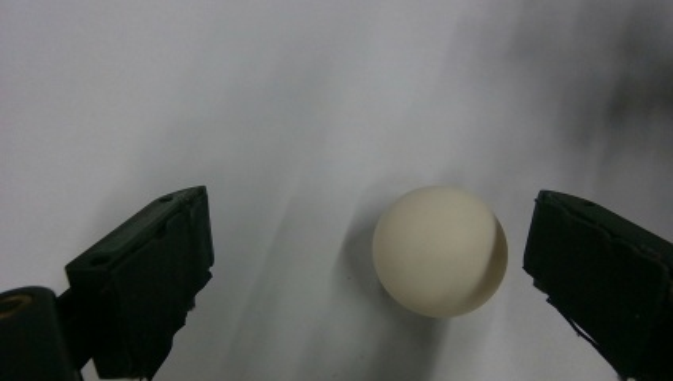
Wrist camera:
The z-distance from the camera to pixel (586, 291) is 0.073 metres.
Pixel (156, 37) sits 0.150 metres from the camera.
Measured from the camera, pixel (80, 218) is 0.126 metres away.
